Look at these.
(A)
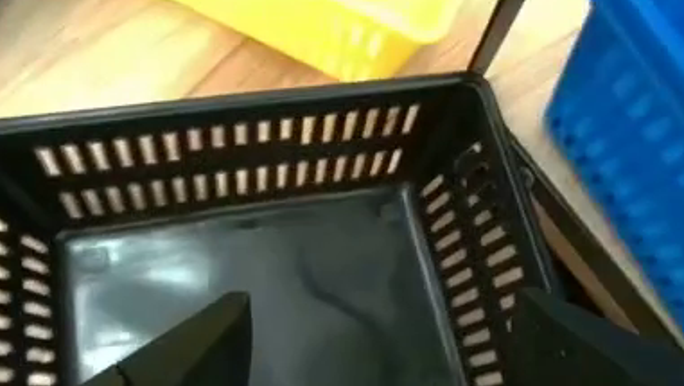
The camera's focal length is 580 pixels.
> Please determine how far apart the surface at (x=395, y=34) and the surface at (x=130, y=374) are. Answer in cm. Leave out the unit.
14.5
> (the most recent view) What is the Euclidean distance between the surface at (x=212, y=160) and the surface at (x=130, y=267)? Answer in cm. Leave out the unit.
4.7
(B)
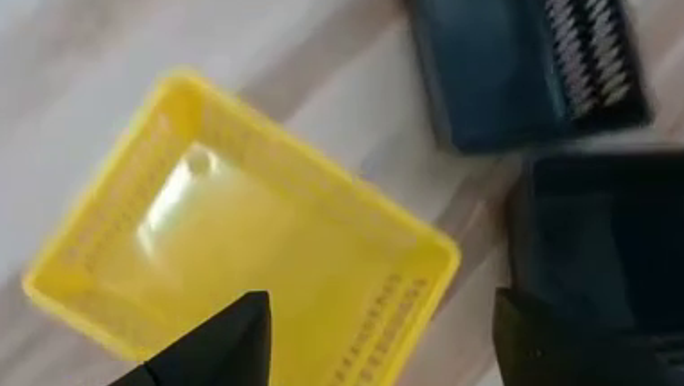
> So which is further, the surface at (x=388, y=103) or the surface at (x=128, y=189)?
surface at (x=388, y=103)
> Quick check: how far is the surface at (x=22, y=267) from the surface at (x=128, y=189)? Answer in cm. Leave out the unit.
6.9
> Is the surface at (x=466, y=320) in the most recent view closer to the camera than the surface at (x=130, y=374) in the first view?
No
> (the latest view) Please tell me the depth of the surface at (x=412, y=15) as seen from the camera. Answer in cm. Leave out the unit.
33.2
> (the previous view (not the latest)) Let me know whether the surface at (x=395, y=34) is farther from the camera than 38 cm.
No
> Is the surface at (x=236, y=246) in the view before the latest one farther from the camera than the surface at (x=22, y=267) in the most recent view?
No
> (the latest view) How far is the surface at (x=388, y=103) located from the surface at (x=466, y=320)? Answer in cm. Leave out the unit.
12.8
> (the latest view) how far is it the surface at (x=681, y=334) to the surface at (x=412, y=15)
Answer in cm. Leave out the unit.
24.2
